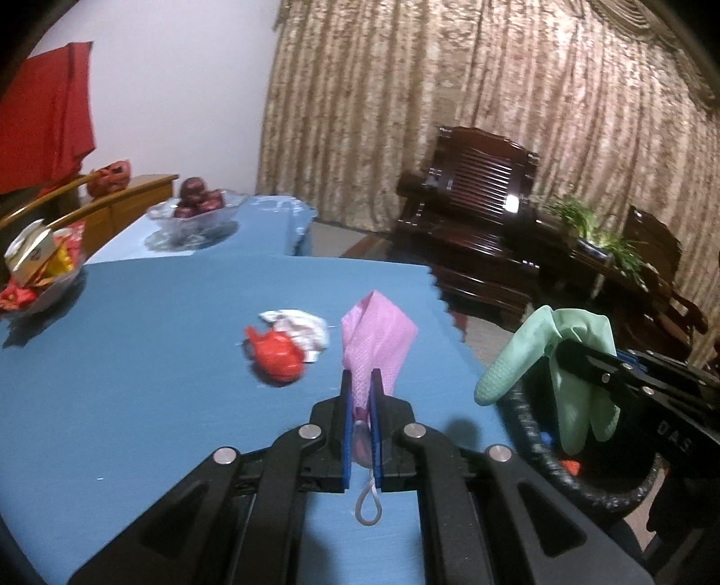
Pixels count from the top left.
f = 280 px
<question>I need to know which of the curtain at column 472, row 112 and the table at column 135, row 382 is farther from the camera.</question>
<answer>For the curtain at column 472, row 112 versus the table at column 135, row 382, the deeper object is the curtain.</answer>
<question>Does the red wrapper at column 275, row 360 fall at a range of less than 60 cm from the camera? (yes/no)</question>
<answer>yes</answer>
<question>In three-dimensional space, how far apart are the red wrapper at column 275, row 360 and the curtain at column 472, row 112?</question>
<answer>Measured in 3D, the distance from the red wrapper at column 275, row 360 to the curtain at column 472, row 112 is 201.5 cm.</answer>
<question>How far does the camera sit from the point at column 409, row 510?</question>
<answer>The picture puts the point at column 409, row 510 at a depth of 19.1 cm.</answer>
